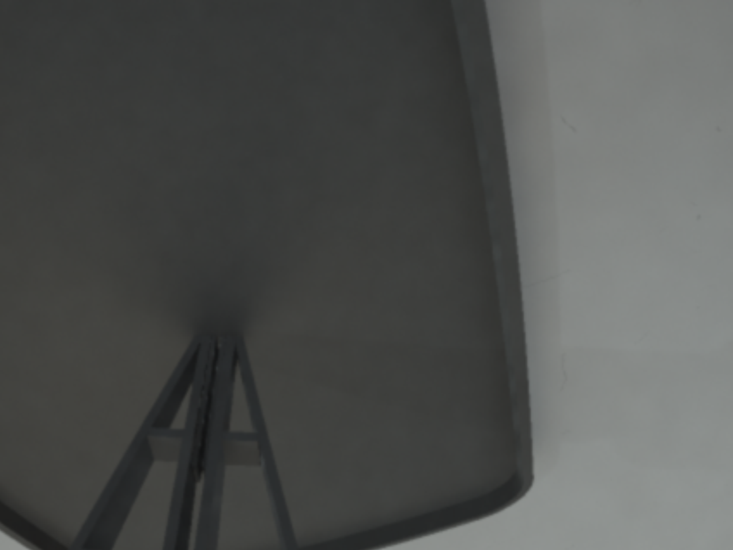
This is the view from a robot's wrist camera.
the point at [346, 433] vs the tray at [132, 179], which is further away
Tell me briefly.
The point at [346, 433] lies farther out.
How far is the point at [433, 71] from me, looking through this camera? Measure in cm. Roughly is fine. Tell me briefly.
Depth: 12 centimetres.
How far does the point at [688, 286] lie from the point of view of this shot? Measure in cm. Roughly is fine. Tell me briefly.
Approximately 19 centimetres.
